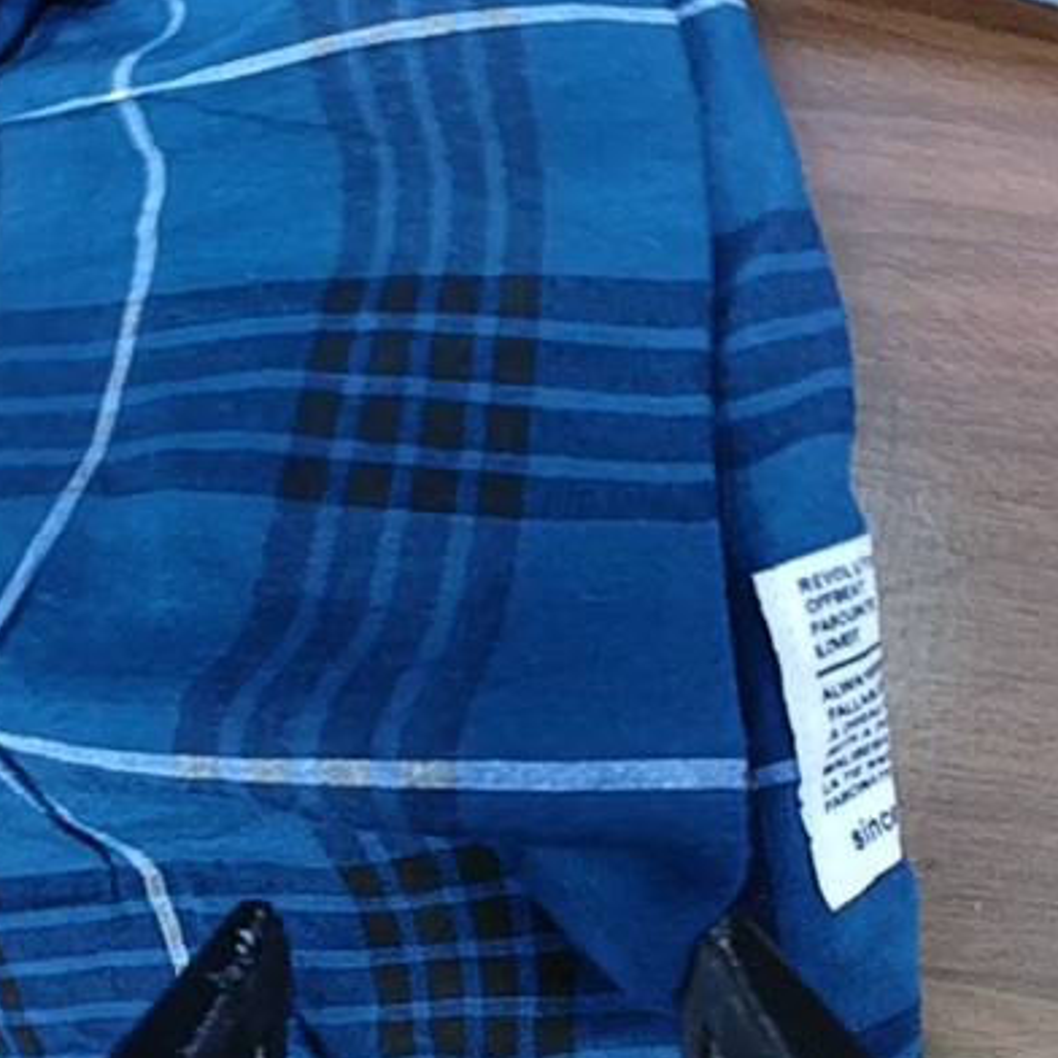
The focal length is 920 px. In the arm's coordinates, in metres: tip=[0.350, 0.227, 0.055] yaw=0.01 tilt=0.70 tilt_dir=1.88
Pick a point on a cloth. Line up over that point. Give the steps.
Cloth: pixel (279, 400)
Spot straight below the gripper: (547, 885)
Error right in the picture ≈ -0.034 m
Error up in the picture ≈ 0.072 m
Picture right, in the arm's axes = (cos(yaw), sin(yaw)) = (cos(0.01), sin(0.01)) = (1.000, 0.010)
Picture up, in the arm's axes = (-sin(yaw), cos(yaw)) = (-0.010, 1.000)
Move = error right × picture right + error up × picture up = -0.034 × (1.000, 0.010) + 0.072 × (-0.010, 1.000) = (-0.035, 0.072) m
Goal = tip + move = (0.350, 0.227) + (-0.035, 0.072) = (0.315, 0.299) m
Distance to move = √((-0.035)² + 0.072²) = 0.080 m
Lined up already (within 0.02 m)? 0.080 ≥ 0.02, so no
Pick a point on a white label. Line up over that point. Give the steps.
White label: pixel (819, 597)
Spot straight below the gripper: (547, 885)
Error right in the picture ≈ 0.040 m
Error up in the picture ≈ 0.041 m
Picture right, in the arm's axes = (cos(yaw), sin(yaw)) = (cos(0.01), sin(0.01)) = (1.000, 0.010)
Picture up, in the arm's axes = (-sin(yaw), cos(yaw)) = (-0.010, 1.000)
Move = error right × picture right + error up × picture up = 0.040 × (1.000, 0.010) + 0.041 × (-0.010, 1.000) = (0.040, 0.041) m
Goal = tip + move = (0.350, 0.227) + (0.040, 0.041) = (0.390, 0.268) m
Distance to move = √(0.040² + 0.041²) = 0.057 m
Lined up already (within 0.02 m)? 0.057 ≥ 0.02, so no
